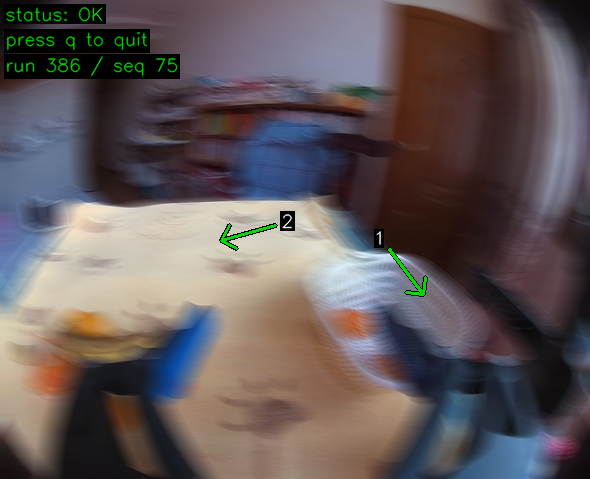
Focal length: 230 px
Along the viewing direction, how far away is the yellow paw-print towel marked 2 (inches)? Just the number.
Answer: 14.9
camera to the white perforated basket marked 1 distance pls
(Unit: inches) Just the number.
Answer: 10.0
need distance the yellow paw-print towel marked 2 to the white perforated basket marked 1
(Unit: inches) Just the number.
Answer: 12.9
